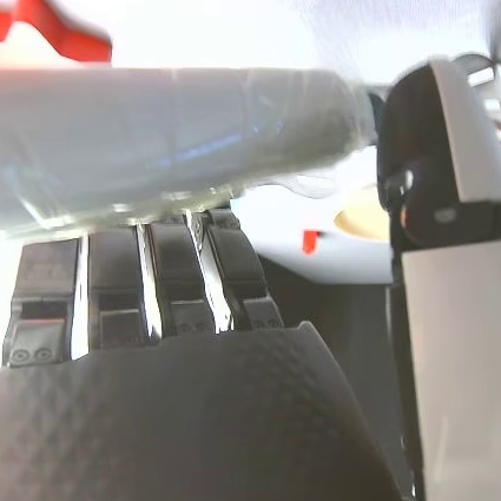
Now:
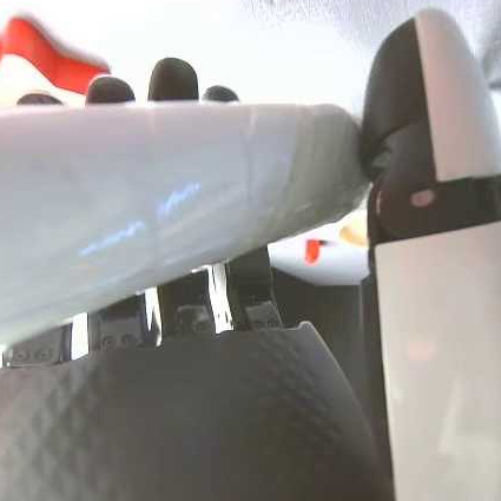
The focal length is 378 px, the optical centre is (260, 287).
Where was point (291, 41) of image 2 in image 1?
[277, 15]
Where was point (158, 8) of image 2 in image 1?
out of view
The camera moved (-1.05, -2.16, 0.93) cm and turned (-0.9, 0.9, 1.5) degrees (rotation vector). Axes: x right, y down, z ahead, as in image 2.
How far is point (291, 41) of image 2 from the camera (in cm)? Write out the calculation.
In image 1: (277, 15)
Lens distortion: too large to triangulate
Depth by eye: about 14.2 cm
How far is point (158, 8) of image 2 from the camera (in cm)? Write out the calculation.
In image 1: out of view, so can't triangulate
Depth by eye: about 12.9 cm
